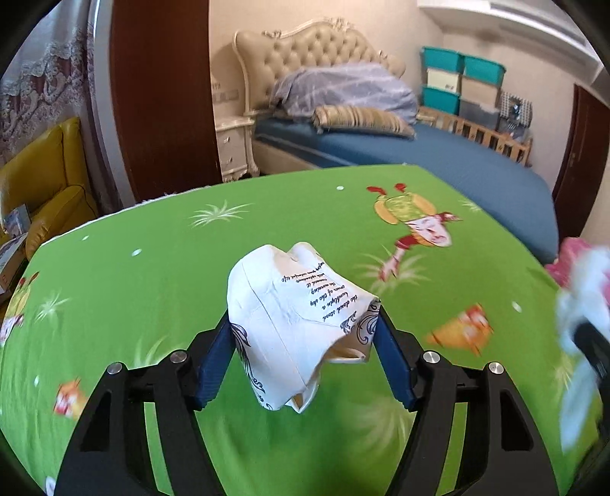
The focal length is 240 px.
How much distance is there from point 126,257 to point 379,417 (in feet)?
0.954

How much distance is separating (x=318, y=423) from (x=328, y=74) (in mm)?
1779

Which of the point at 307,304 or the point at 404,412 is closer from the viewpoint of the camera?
the point at 307,304

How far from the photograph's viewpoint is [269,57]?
1323 mm

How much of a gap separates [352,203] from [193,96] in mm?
526

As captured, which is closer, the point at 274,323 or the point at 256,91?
the point at 274,323

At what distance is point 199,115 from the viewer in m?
0.508

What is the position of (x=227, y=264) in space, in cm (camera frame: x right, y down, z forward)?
(-7.4, 1.1, 21.0)

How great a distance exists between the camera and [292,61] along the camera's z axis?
1.432 meters

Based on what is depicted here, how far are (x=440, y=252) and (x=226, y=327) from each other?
22.2 cm

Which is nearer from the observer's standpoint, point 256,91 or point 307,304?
point 307,304

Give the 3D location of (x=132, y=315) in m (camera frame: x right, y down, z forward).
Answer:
(-0.154, 0.056, 0.160)

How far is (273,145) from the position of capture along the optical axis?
4.916ft

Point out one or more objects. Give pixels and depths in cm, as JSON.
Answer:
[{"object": "crumpled white paper cup", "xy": [290, 305], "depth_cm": 9.2}, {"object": "green cartoon-print cloth", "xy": [153, 286], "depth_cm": 18.6}]

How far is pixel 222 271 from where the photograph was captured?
0.204 metres

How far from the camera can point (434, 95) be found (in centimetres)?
236.9

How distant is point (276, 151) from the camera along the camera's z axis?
57.21 inches

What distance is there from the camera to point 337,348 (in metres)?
0.090
